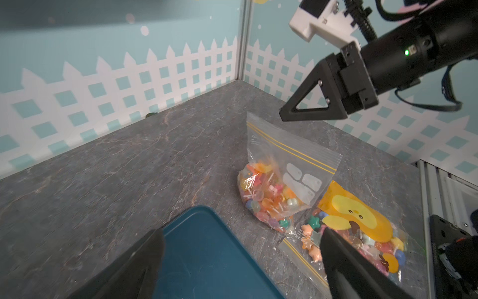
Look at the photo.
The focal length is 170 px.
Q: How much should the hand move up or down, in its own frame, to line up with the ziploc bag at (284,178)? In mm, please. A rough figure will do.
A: 92 down
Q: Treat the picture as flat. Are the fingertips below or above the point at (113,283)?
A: above
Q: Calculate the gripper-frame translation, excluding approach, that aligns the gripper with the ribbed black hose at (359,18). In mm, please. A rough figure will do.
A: 123 to the right and 120 up
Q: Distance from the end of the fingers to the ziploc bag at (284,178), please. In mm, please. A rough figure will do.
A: 210
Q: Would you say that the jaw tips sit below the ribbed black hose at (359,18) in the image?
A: yes
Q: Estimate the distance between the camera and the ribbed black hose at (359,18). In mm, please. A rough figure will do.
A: 174
